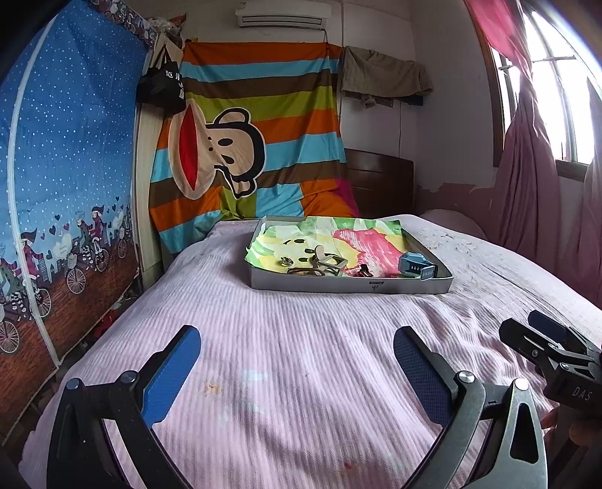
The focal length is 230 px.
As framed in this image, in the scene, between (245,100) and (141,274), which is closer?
(141,274)

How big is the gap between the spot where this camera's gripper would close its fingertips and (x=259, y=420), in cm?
8.1

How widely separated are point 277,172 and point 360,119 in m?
0.863

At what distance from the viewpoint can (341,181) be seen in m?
1.515

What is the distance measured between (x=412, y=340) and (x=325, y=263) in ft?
1.034

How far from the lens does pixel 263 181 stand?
1.392m

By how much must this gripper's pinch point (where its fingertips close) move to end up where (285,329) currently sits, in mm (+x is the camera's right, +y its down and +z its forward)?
(-13, 37, 111)

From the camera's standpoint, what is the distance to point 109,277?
29.56 inches

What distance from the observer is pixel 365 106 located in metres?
1.481

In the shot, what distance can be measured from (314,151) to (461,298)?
139.7cm

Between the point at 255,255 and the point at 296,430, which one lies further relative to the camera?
the point at 255,255

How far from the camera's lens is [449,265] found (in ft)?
1.351

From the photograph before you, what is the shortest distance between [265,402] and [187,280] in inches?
7.73

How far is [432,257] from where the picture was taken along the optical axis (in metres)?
0.418

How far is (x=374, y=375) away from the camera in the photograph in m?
0.194

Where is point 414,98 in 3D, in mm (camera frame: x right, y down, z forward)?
(994, -1398, 1418)

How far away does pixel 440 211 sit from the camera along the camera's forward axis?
1.176 meters

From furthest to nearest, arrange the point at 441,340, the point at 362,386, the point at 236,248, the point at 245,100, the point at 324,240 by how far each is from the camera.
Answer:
the point at 245,100 > the point at 324,240 > the point at 236,248 > the point at 441,340 > the point at 362,386

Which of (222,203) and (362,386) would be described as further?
(222,203)

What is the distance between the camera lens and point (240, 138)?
1373mm

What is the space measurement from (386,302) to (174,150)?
1431 millimetres

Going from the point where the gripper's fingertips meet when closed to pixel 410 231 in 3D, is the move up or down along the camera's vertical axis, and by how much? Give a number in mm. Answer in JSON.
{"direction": "up", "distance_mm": 114}

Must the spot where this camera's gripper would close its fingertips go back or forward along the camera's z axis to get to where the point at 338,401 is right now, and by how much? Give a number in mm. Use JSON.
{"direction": "forward", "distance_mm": 27}

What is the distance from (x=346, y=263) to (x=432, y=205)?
152.1 cm

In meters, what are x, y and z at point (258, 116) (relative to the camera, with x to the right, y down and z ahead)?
(-0.276, -1.028, 1.389)

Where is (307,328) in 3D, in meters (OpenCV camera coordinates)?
(0.012, 0.073, 0.246)

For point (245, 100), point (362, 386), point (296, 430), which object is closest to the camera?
point (296, 430)
